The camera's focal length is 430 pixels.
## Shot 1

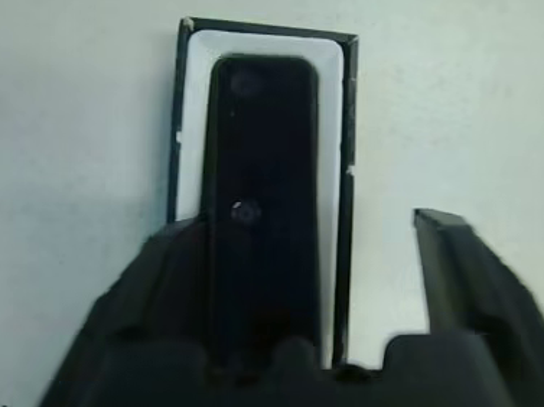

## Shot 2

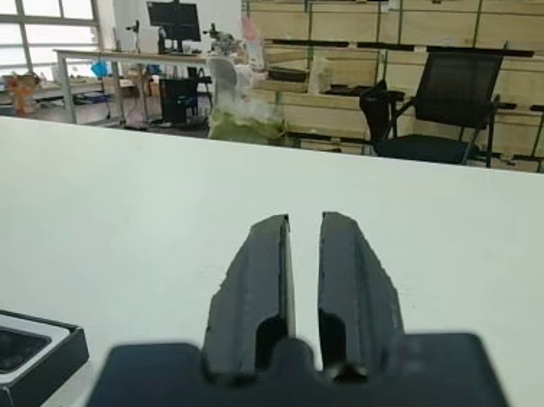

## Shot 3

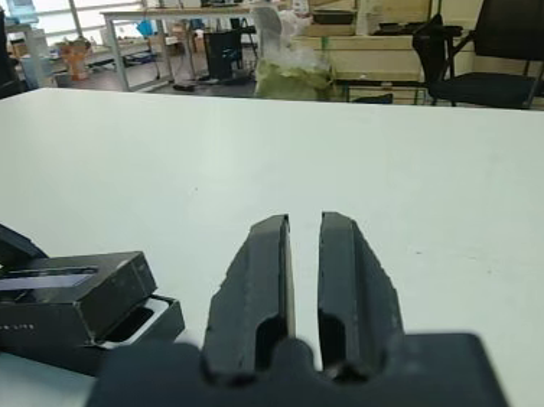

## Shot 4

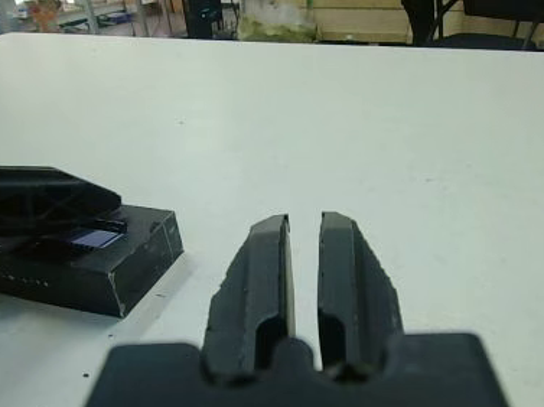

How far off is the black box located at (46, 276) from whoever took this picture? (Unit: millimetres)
Roughly 196 mm from the viewpoint.
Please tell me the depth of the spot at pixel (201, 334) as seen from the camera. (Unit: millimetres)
It's 178 mm away.
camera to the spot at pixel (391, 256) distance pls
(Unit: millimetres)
214 mm or so.
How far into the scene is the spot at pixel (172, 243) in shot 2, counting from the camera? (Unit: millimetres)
It's roughly 378 mm from the lens.
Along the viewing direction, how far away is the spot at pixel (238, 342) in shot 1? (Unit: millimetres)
About 113 mm.
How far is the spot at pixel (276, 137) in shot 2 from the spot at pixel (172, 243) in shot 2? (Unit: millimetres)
Around 2257 mm, point to point.
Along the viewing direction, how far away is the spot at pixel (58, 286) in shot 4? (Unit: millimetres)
That's 196 mm.
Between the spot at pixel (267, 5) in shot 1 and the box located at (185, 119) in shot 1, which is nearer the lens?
The box located at (185, 119) in shot 1 is in front.
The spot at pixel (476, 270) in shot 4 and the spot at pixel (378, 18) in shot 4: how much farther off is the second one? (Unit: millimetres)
2204 mm behind.
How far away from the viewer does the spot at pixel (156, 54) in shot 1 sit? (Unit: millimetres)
142 mm, roughly.
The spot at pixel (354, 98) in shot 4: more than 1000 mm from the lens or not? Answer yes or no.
no
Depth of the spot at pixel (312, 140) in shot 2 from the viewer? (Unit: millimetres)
About 2687 mm.
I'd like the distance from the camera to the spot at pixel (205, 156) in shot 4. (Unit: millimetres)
The camera is 345 mm from the spot at pixel (205, 156) in shot 4.
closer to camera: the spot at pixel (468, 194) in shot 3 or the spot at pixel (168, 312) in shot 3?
The spot at pixel (168, 312) in shot 3 is the nearer one.
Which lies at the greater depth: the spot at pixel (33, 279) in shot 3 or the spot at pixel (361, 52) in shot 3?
Looks like the spot at pixel (361, 52) in shot 3.
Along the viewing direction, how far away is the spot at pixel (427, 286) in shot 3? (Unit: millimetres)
266 mm, roughly.
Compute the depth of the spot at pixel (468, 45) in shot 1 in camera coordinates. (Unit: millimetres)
Close to 154 mm.
